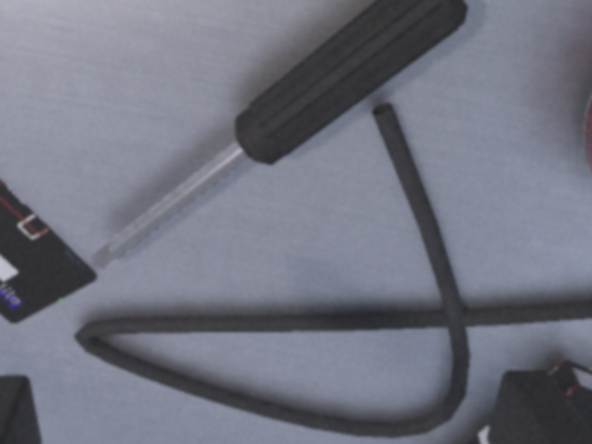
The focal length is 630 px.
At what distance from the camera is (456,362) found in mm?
273

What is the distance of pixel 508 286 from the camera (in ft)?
0.840

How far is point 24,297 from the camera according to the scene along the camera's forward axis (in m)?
0.258

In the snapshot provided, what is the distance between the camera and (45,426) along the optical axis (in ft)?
1.022

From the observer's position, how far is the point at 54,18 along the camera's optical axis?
0.190 meters

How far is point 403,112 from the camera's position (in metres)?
0.212

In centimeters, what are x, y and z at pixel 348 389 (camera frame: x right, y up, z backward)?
(2.3, -7.7, -29.2)

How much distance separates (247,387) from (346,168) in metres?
0.125

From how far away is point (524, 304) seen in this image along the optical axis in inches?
10.29

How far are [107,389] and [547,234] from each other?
204 mm

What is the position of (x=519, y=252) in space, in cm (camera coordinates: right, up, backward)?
(8.2, -1.1, -24.6)

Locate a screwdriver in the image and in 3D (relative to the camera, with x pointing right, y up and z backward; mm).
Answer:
(319, 88), at (6, 38, -184)

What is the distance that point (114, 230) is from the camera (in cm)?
23.8
